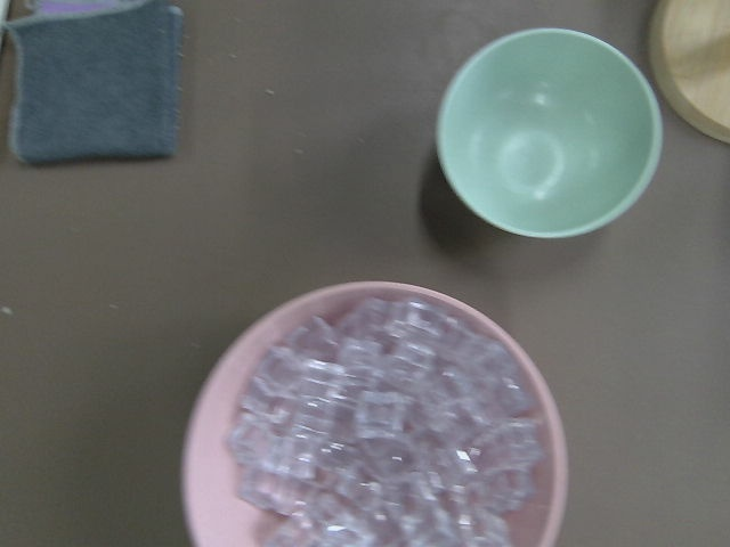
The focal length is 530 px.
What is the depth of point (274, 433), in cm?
32.7
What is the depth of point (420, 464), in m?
0.32
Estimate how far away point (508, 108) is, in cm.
37.6
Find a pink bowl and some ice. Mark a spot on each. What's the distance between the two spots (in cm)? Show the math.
Pink bowl: pixel (207, 457), depth ~ 29.6 cm
Ice: pixel (382, 438), depth ~ 32.2 cm
Gap across the image ~ 9.9 cm
Depth gap = 32.2 - 29.6 = 2.6 cm
Distance = sqrt(gap across the image**2 + depth gap**2) = sqrt(9.9**2 + 2.6**2) = 10.2 cm
